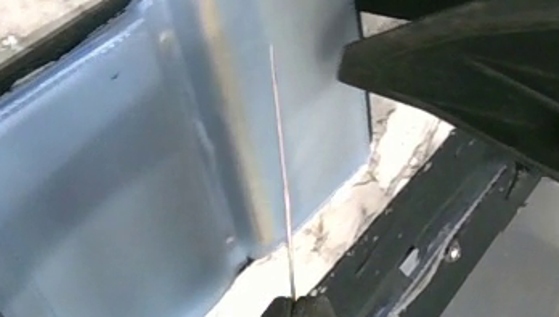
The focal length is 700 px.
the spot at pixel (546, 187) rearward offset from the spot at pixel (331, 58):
28.9 centimeters.
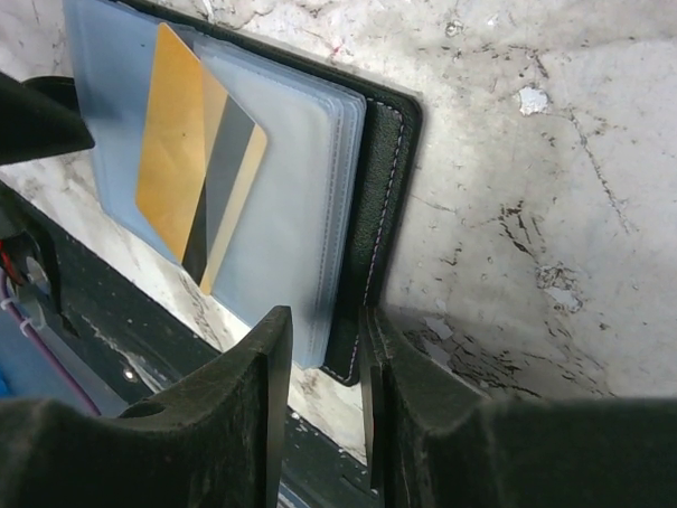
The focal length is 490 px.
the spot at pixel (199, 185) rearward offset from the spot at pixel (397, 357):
6.6 centimeters.
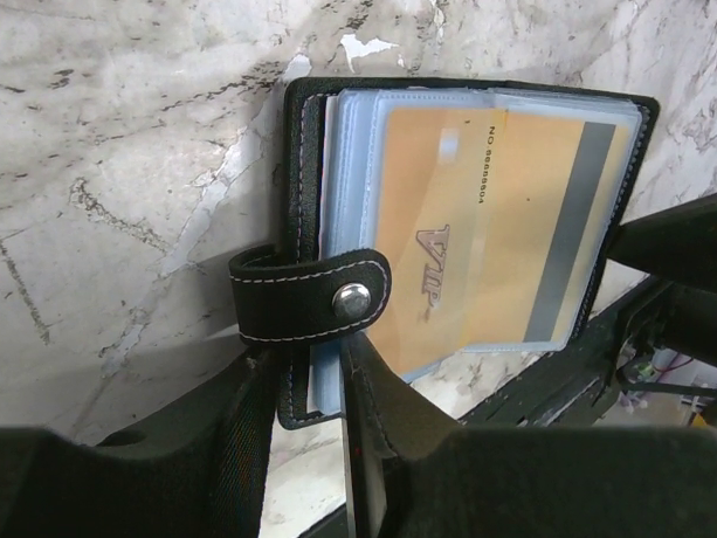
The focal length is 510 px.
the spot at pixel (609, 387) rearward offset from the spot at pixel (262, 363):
30.6 centimeters.
